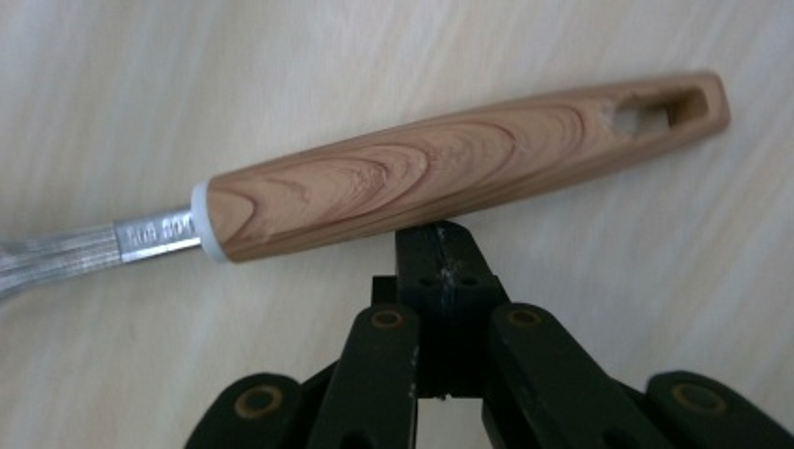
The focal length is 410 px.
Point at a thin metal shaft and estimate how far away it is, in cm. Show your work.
Location: (53, 257)
Opposite edges: (88, 228), (99, 268)
Apparent size = sqrt((99 - 88)^2 + (268 - 228)^2) = 41 px
True size ≈ 1.1 cm
Depth = focal length * true size / apparent size = 410 * 1.1 / 41 = 11.0 cm
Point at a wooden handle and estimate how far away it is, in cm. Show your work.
Location: (422, 173)
Opposite edges: (210, 225), (724, 97)
Apparent size = sqrt((724 - 210)^2 + (225 - 97)^2) = 530 px
True size ≈ 12.6 cm
Depth = focal length * true size / apparent size = 410 * 12.6 / 530 = 9.7 cm
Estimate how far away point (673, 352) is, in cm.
11.6
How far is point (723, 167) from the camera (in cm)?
10.6
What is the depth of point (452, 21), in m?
0.10
